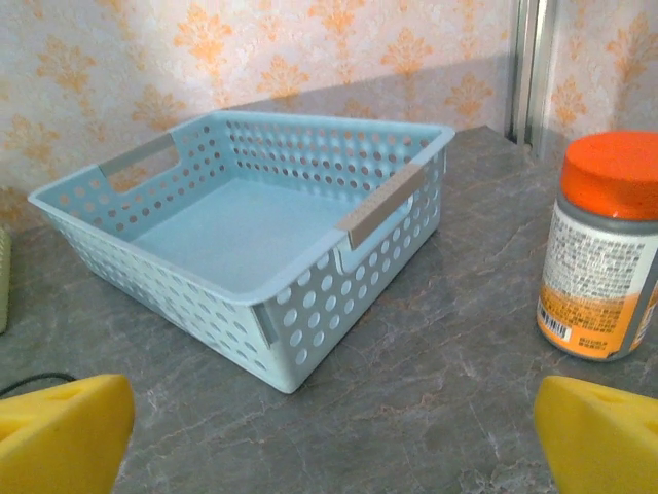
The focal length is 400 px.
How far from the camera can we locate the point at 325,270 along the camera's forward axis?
208 millimetres

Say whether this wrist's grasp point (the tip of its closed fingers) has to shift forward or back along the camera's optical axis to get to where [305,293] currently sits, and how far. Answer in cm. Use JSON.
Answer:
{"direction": "forward", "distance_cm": 10.7}

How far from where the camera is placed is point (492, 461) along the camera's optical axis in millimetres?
182

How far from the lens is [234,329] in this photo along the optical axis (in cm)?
20.7

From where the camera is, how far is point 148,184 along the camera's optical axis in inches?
15.97

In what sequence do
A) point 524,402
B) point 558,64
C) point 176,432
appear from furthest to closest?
point 558,64 > point 176,432 > point 524,402

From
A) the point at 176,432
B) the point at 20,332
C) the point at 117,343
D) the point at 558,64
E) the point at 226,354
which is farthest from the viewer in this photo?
the point at 558,64

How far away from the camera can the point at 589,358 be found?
210 millimetres

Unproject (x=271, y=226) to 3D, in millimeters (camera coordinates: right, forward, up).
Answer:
(-57, 378, 16)

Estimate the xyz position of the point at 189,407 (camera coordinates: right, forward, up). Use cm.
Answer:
(-8.4, 23.4, -9.6)

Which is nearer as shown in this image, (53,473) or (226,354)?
(53,473)

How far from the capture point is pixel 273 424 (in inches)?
8.49

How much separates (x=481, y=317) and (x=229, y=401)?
6.33 inches

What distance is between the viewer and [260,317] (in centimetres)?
18.1

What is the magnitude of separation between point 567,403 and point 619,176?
121 millimetres

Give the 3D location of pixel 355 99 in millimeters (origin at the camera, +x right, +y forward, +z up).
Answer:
(26, 471, 169)

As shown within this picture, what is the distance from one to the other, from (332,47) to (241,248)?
24.7 centimetres

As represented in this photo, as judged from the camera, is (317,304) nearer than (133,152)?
Yes

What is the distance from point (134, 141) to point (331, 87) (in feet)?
0.768

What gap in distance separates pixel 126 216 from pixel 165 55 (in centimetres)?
17.4

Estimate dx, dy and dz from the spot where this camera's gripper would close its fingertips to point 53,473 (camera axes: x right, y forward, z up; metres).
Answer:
(-0.049, -0.024, -0.005)

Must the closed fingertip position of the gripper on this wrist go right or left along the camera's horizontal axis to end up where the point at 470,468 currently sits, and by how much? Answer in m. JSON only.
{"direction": "right", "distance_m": 0.062}

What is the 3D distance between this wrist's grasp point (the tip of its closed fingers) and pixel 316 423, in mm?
133

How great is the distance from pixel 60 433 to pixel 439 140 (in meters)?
0.261

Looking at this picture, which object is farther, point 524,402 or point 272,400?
point 272,400

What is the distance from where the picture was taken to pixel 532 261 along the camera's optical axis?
284mm

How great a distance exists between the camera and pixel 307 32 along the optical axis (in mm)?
426
